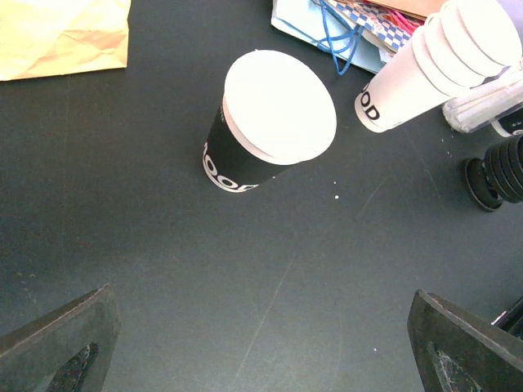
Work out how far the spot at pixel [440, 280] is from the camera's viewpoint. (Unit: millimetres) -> 392 millimetres.
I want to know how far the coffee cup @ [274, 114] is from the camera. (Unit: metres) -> 0.219 metres.
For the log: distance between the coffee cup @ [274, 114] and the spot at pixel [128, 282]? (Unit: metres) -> 0.167 metres.
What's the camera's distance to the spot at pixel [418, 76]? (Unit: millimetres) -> 330 millimetres.
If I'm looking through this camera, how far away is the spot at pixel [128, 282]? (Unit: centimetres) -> 24.6 centimetres.
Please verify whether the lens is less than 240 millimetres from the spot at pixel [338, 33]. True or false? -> False.
